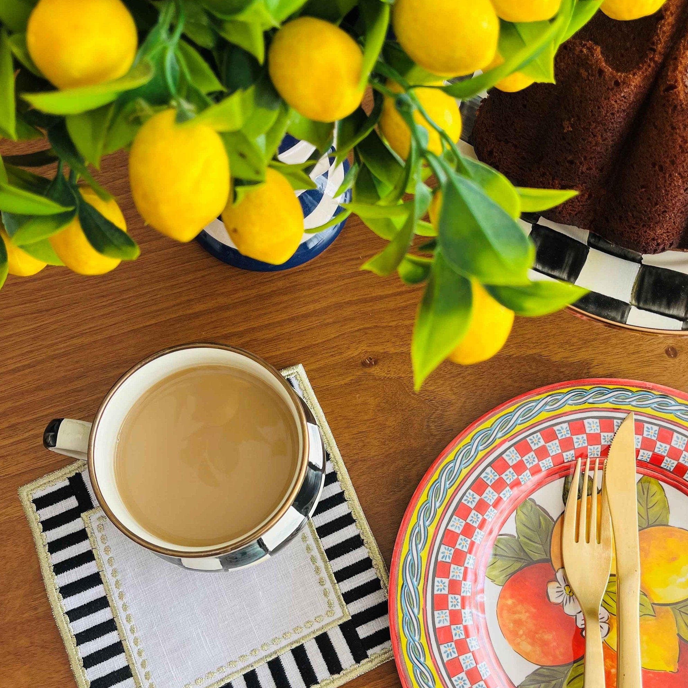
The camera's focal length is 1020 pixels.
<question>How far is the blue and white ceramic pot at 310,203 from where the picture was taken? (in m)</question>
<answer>It's about 0.534 meters away.</answer>
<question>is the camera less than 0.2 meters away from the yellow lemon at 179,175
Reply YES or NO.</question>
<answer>NO.</answer>
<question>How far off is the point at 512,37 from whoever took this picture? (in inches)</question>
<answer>14.6 inches from the camera.</answer>
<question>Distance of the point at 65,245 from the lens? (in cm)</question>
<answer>Depth: 37.1 centimeters.</answer>
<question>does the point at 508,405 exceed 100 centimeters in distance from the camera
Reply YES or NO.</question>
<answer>NO.</answer>
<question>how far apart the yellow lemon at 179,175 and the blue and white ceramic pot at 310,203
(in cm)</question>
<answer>Somewhere around 22.8 centimeters.</answer>
